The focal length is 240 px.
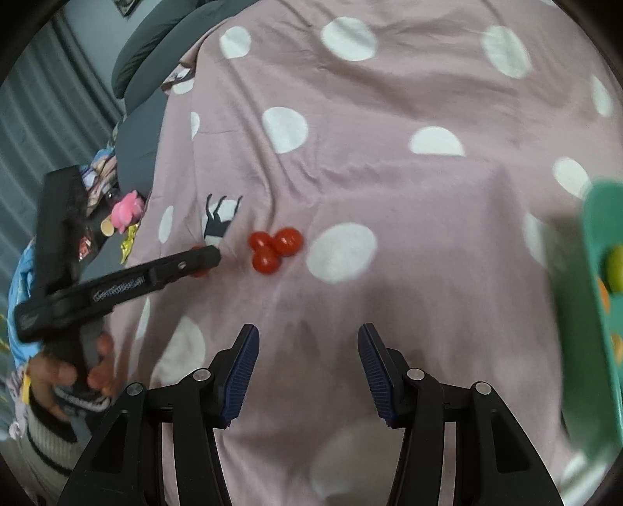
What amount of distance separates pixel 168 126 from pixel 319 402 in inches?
20.95

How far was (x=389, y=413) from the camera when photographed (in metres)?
0.066

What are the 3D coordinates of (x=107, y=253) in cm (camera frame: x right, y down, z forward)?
(-65.0, -4.1, 56.6)

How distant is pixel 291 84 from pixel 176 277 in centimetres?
29.2

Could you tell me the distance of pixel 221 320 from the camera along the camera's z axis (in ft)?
0.708

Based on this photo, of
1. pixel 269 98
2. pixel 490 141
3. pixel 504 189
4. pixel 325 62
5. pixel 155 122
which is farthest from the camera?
pixel 155 122

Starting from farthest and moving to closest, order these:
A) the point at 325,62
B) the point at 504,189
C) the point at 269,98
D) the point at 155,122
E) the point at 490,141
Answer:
the point at 155,122 > the point at 269,98 > the point at 325,62 > the point at 490,141 > the point at 504,189

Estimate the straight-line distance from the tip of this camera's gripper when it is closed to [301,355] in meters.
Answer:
0.053

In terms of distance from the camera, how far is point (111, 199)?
0.629m

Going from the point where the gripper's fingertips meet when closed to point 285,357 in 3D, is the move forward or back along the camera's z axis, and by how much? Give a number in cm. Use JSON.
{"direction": "forward", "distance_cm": 4.7}

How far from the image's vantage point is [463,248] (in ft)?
0.544

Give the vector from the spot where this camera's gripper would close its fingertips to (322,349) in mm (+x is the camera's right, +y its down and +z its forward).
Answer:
(8, 25, 40)

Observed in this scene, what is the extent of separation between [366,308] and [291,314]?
0.064m

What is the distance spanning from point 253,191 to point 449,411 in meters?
0.289

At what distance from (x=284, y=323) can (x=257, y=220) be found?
0.431 ft

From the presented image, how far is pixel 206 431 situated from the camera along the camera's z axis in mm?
50

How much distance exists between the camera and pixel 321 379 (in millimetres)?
154

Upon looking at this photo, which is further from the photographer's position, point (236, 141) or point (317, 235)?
point (236, 141)

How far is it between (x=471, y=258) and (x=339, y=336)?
0.120 metres

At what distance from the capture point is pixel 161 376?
163 mm

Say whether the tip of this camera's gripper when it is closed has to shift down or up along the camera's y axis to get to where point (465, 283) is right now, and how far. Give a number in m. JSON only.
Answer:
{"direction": "up", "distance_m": 0.024}

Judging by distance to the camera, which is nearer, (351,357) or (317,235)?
(351,357)

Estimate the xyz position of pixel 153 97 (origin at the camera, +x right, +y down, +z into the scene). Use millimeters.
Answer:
(-454, -492, 453)

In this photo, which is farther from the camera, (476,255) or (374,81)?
(374,81)

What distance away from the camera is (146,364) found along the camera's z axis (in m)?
0.216

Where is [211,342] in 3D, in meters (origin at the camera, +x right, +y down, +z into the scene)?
(-0.093, 0.071, 0.204)

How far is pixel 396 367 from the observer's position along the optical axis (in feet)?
0.269
